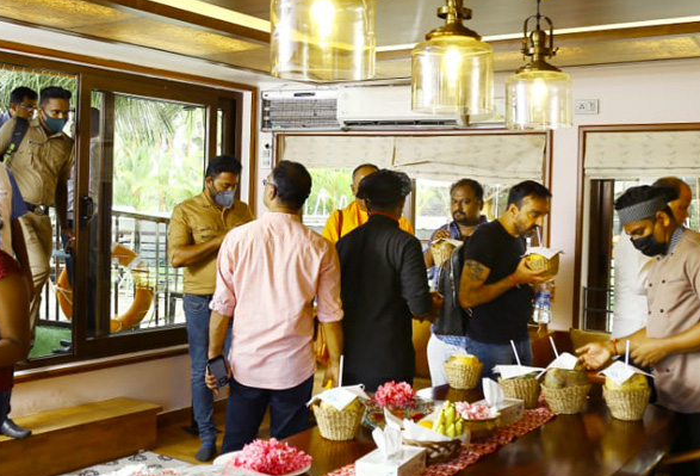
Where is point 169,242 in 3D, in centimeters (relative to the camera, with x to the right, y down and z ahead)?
(-110, 3, 509)

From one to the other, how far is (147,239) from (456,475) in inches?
156

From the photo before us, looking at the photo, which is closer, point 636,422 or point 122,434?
point 636,422

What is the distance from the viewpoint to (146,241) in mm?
5822

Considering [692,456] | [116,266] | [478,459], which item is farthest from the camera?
[116,266]

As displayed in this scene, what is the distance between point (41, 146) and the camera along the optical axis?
5002 millimetres

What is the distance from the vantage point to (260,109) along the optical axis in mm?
6467

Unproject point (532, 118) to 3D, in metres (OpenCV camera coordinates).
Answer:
(0.67, -0.44, 3.17)

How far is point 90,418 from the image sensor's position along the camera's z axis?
16.0 feet

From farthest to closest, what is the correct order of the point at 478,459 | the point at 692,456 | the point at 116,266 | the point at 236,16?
the point at 116,266 → the point at 236,16 → the point at 692,456 → the point at 478,459

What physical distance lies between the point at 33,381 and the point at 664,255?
3.54 meters

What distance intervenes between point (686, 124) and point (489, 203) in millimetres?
1316

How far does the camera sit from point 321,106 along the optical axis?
6282mm

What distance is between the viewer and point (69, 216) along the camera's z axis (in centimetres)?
523

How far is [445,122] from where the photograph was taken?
19.3 ft

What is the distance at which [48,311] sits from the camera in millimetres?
5207

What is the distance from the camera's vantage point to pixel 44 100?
503 centimetres

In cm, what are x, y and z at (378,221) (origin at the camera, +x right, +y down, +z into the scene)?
(11, -7, 345)

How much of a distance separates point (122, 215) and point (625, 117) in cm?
330

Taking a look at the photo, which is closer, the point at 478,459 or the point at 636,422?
the point at 478,459

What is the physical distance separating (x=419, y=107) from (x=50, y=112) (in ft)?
10.2

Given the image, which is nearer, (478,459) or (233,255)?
(478,459)

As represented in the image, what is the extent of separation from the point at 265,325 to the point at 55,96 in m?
2.58
